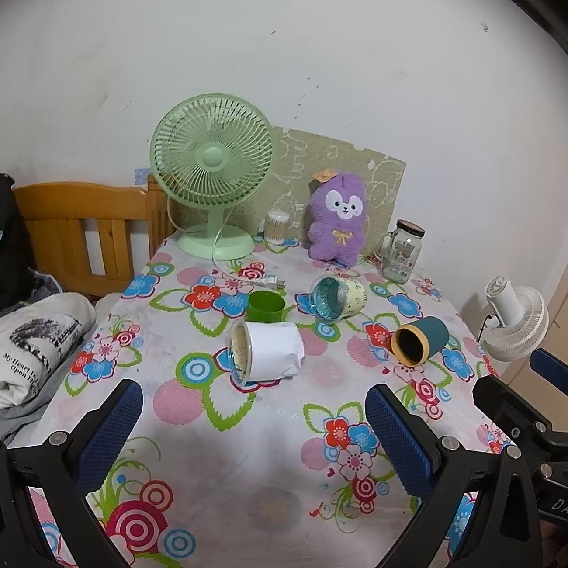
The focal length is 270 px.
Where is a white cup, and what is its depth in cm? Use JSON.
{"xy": [267, 355], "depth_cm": 26.9}
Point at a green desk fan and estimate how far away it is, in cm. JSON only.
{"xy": [212, 174], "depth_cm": 40.5}
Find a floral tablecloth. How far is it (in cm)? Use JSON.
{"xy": [275, 441], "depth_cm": 24.7}
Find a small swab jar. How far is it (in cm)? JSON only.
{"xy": [278, 227], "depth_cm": 62.2}
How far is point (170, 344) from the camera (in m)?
0.337
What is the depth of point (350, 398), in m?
0.300
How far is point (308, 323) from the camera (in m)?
0.412
